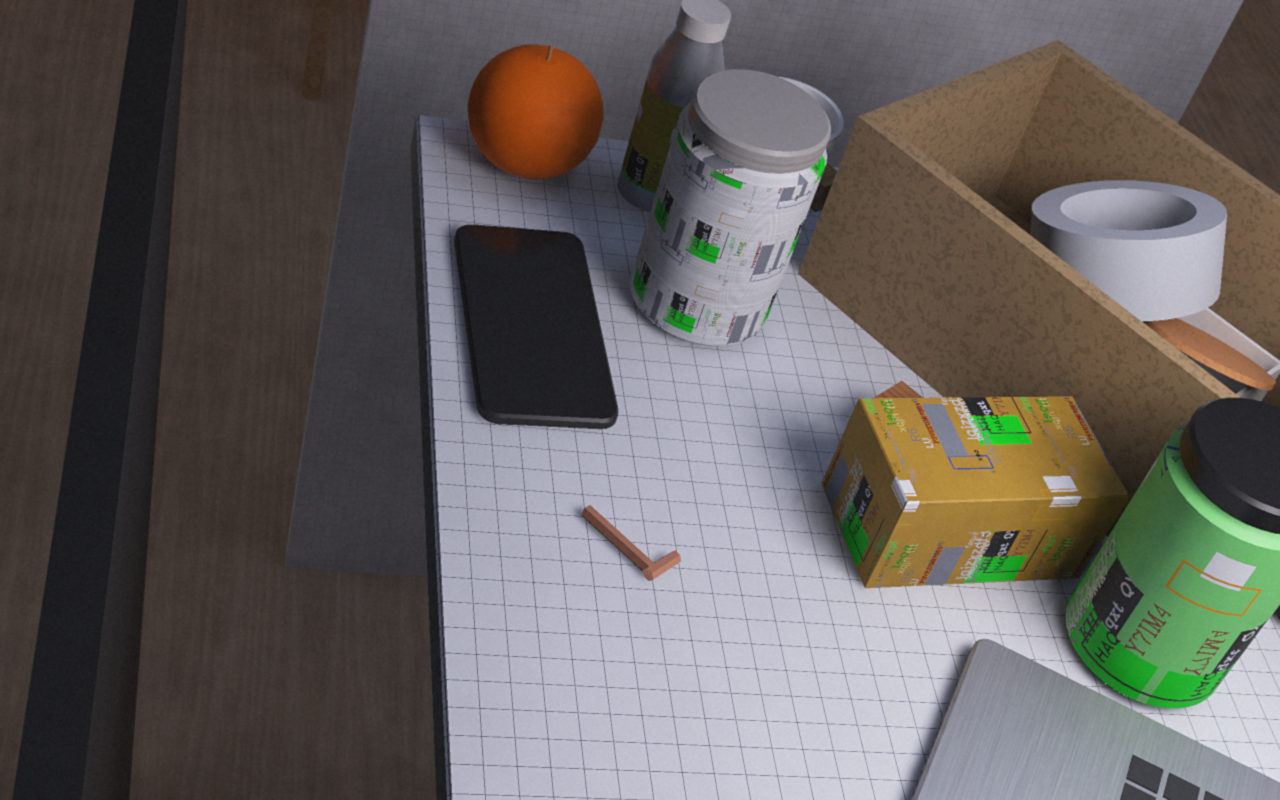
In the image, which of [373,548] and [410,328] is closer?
[410,328]

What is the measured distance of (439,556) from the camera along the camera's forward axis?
2.876 ft

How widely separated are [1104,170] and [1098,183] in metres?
0.07

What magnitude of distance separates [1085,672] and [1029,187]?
0.39 meters

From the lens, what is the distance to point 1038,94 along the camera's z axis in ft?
3.79

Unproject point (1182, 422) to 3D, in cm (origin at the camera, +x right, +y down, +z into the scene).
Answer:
(28.4, 1.2, 93.7)

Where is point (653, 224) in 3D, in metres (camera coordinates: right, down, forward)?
(0.008, -0.099, 1.009)

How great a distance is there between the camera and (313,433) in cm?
176.0

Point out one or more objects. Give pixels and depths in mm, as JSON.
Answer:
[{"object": "hex key", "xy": [629, 547], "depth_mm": 900}]

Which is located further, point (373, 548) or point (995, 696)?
point (373, 548)

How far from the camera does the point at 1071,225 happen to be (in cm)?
101.0

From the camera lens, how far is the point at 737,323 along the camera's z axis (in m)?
1.02

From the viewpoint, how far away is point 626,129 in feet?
5.07

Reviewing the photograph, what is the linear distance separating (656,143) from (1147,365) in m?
0.32

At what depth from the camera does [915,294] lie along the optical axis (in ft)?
3.42

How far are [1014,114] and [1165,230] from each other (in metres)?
0.18

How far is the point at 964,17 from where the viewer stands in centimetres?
150.3

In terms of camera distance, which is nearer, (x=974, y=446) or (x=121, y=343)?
(x=121, y=343)
